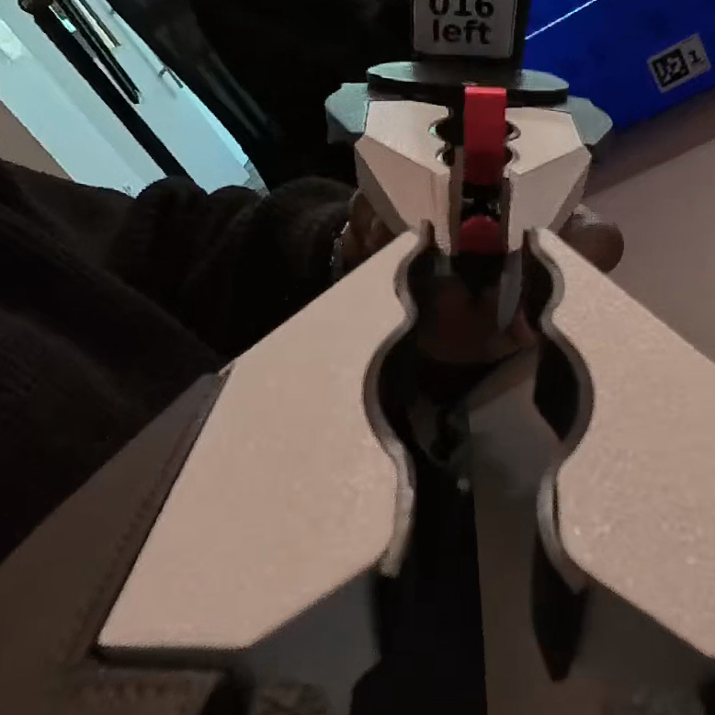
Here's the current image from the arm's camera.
Prompt: Depth estimate for pixel (445, 175), please. I need it in cm.
Response: 16.6 centimetres

Prompt: How far is pixel (673, 343) from where the picture was taken in cm?
Response: 9.5 centimetres

Prompt: Is pixel (105, 389) more in the foreground than pixel (593, 128)? Return a boolean.
Response: false

Prompt: So how far is pixel (445, 175) from pixel (673, 343) in cm?
Response: 8.5 centimetres

